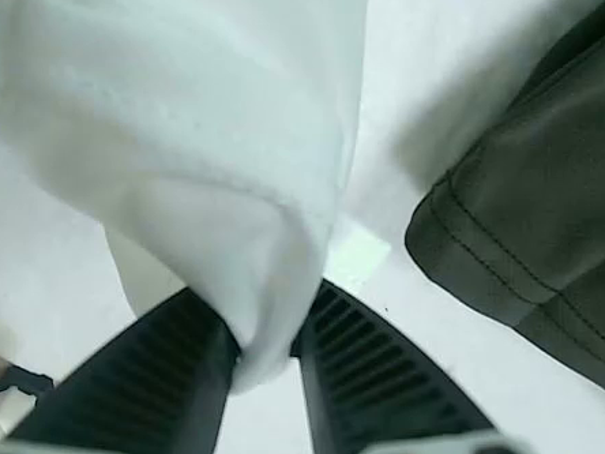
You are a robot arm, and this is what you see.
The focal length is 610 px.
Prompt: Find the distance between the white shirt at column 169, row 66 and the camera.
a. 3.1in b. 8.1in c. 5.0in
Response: c.

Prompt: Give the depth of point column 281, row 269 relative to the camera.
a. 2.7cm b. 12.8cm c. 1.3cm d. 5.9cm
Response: b.

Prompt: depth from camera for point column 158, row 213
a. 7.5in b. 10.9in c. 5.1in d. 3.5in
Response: c.

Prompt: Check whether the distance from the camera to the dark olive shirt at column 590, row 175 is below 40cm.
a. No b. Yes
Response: b.

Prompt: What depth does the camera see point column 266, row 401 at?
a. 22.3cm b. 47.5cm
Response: a.

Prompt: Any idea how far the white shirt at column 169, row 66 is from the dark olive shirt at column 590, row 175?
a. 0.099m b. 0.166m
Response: a.

